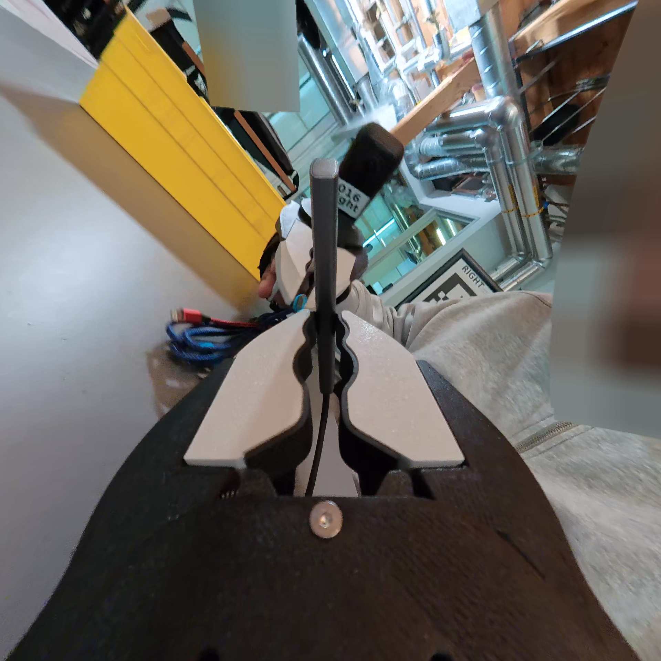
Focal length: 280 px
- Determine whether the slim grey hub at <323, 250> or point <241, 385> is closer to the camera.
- Point <241, 385>
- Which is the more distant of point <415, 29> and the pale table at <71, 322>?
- Point <415, 29>
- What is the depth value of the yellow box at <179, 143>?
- About 0.317 m
